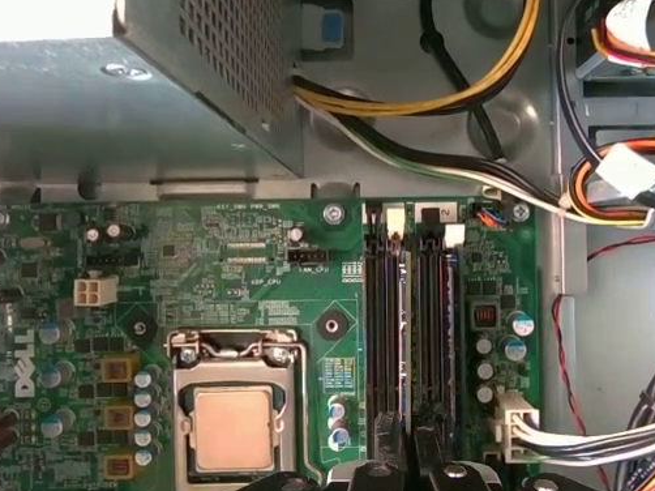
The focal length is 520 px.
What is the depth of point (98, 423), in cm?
20.0
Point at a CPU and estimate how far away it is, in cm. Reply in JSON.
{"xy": [232, 428], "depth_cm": 19.4}
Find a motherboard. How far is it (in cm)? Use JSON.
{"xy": [37, 252], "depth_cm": 20.1}
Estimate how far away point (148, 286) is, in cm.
20.1
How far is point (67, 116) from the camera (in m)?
0.101
